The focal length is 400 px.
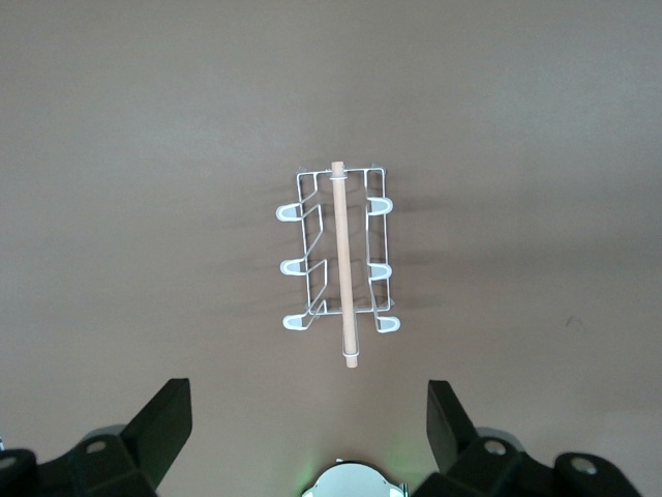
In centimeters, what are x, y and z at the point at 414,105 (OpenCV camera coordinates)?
(11.9, -21.9, 59.4)

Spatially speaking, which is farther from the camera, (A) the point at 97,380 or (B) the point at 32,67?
(A) the point at 97,380

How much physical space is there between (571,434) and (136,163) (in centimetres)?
87.1

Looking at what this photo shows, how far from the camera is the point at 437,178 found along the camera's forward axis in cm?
61.6

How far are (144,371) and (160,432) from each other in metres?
0.67

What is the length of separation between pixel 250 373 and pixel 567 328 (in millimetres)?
542

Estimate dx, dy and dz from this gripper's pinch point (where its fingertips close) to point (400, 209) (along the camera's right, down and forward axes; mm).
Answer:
(115, -130, 465)

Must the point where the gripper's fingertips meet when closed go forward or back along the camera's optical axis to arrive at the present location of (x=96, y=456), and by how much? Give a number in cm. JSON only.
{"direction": "back", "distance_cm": 6.4}

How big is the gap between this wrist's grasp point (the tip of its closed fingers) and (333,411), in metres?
0.59

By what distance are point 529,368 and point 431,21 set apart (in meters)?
0.57

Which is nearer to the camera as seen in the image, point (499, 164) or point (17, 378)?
point (499, 164)

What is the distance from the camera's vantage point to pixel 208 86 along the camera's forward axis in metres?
0.60

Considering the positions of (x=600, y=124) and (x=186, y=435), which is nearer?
(x=186, y=435)

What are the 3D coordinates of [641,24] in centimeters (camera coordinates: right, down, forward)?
(43.1, -32.0, 56.0)

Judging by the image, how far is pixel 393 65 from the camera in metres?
0.58

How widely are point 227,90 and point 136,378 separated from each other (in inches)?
20.40

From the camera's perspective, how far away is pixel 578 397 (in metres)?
0.69

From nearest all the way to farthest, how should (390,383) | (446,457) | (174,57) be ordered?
(446,457) < (174,57) < (390,383)

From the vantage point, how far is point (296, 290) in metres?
0.67

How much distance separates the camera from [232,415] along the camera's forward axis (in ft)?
2.37

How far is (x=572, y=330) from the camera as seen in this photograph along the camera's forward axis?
2.176 feet

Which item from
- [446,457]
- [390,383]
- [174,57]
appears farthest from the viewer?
[390,383]

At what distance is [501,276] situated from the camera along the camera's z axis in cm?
64.7

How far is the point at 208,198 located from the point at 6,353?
472 mm

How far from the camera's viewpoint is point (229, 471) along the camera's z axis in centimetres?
74.8

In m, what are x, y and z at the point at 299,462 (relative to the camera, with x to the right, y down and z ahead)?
(-0.064, 0.387, 0.738)

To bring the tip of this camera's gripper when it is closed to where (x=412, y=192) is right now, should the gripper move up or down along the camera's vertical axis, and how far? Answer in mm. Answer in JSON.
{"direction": "up", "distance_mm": 157}
